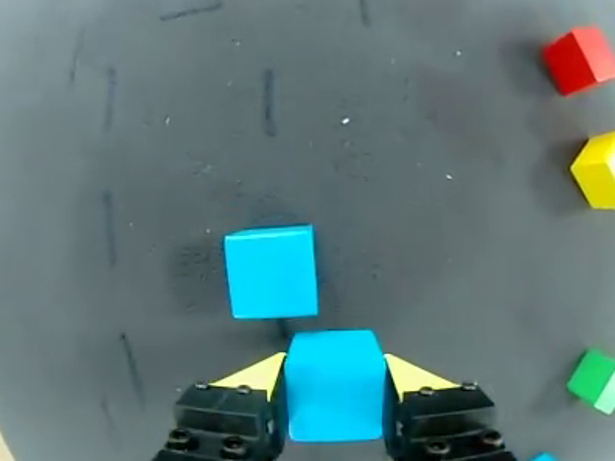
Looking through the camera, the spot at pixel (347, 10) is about 13.2 cm away.
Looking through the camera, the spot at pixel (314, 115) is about 13.6 cm away.
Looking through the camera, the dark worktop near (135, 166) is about 13.8 cm away.
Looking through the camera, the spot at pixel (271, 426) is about 7.1 cm away.
